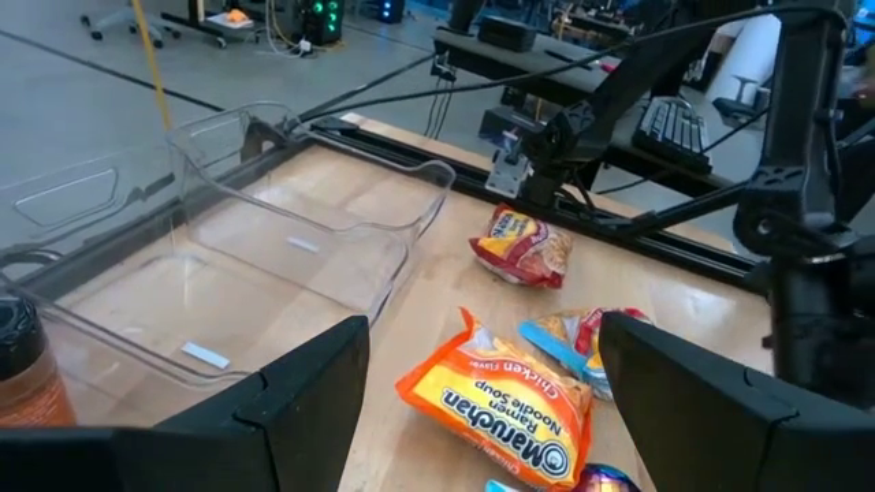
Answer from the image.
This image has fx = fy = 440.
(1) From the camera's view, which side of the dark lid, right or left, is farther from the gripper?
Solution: Left
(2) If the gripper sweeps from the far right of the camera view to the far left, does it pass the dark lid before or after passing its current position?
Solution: After
